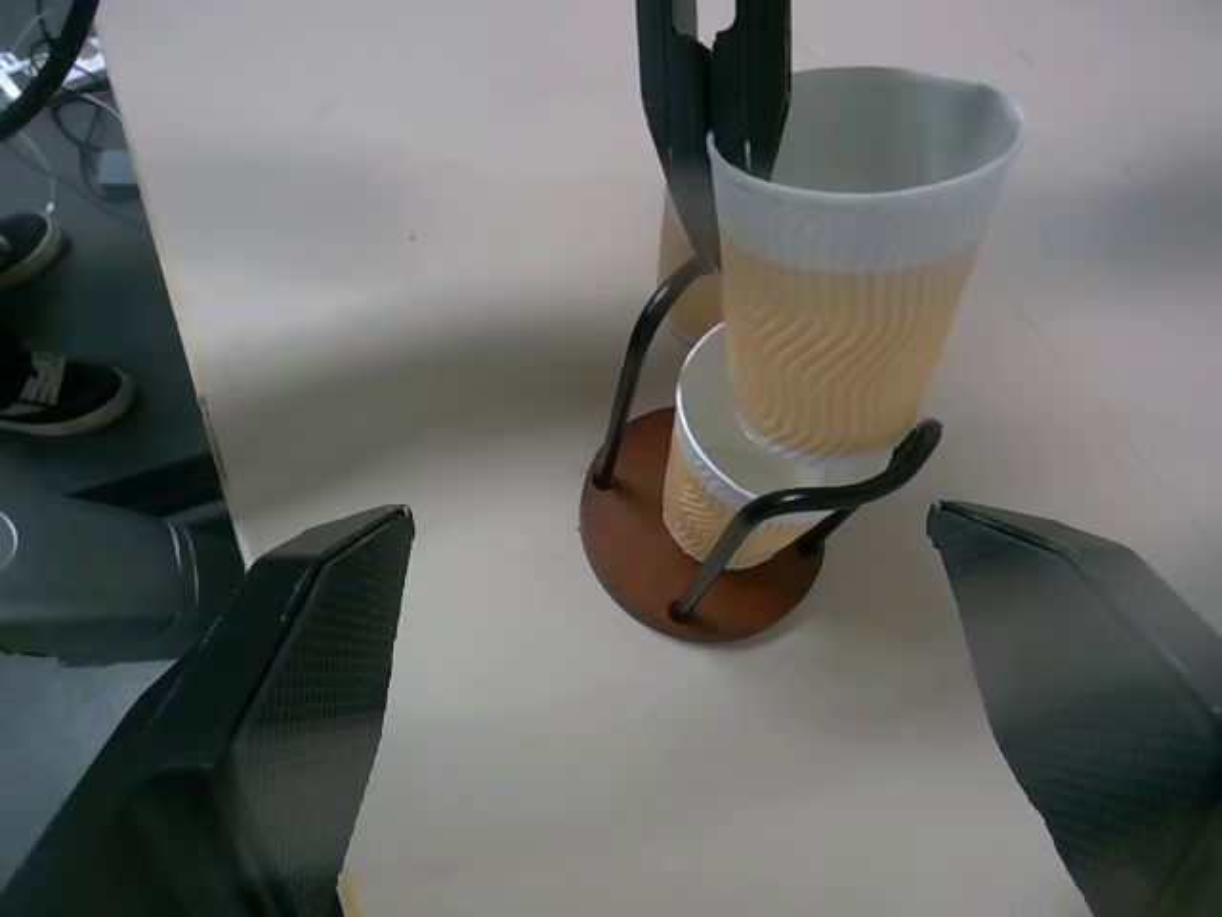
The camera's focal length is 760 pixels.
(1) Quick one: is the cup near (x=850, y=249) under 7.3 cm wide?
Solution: Yes.
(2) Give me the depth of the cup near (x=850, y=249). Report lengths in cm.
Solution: 15.7
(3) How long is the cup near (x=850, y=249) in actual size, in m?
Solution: 0.094
